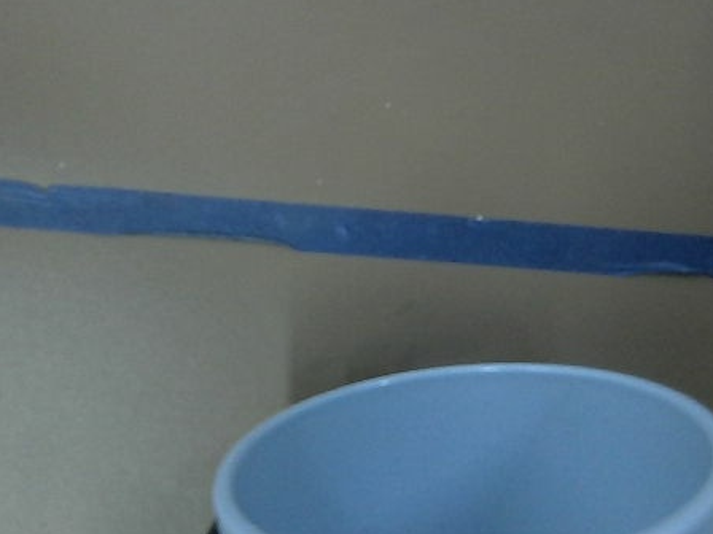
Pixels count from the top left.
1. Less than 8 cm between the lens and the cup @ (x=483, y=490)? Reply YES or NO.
NO.
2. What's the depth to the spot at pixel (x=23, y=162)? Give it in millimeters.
158 mm.
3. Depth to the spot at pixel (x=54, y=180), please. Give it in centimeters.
15.8 cm.
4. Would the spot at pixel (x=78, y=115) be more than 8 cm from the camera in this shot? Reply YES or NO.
YES.
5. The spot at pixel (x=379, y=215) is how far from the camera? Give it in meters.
0.157 m.
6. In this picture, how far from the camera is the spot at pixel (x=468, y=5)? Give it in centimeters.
15.2 cm.
